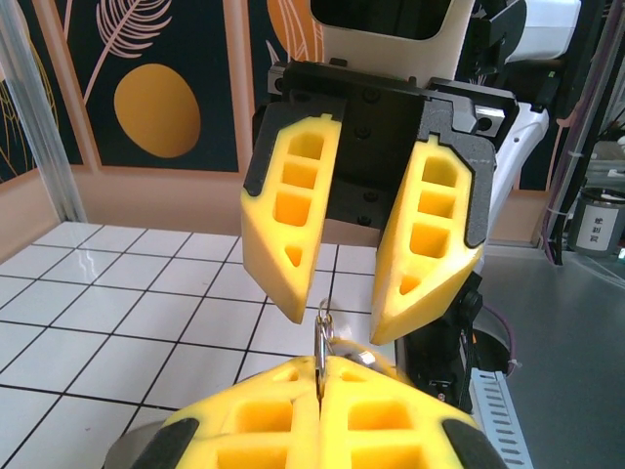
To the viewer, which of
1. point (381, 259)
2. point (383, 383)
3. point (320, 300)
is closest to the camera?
point (383, 383)

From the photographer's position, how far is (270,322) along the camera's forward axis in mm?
567

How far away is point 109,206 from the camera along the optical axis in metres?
0.874

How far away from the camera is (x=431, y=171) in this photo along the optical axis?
0.420 feet

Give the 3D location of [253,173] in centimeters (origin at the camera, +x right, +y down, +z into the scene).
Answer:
(-1.8, -2.0, 12.0)

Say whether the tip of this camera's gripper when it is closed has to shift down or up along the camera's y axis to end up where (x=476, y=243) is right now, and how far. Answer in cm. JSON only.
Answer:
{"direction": "up", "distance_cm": 3.2}

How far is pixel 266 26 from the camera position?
652mm

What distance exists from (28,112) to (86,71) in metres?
0.151

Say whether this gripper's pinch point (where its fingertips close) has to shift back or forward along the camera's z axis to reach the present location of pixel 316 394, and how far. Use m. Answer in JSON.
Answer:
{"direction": "back", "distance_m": 0.021}

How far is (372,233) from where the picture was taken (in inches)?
31.56

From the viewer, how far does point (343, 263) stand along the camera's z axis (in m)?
0.703

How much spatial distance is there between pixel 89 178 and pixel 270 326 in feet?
1.909

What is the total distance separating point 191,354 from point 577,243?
69.6cm

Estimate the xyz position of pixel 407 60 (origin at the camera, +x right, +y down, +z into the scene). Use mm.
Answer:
(36, -66, 143)

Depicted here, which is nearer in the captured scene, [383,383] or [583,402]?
[383,383]

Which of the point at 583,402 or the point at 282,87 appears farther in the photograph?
the point at 583,402

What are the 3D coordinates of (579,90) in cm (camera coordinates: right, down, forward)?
(30.1, -16.3, 42.7)

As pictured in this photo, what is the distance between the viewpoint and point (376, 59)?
147mm

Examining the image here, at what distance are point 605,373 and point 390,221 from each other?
1.722 feet

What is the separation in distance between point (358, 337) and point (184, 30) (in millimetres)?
595

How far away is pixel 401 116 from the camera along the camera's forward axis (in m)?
0.143

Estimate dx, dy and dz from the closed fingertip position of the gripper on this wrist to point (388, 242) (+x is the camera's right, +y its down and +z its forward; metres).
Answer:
(0.025, -0.032, 0.036)

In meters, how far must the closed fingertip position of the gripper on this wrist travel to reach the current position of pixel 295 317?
0.021

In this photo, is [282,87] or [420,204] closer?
[420,204]

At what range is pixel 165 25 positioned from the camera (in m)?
0.674

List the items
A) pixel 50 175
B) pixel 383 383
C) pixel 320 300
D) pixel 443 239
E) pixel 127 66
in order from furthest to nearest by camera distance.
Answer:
pixel 50 175, pixel 127 66, pixel 320 300, pixel 443 239, pixel 383 383

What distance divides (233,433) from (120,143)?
0.859 metres
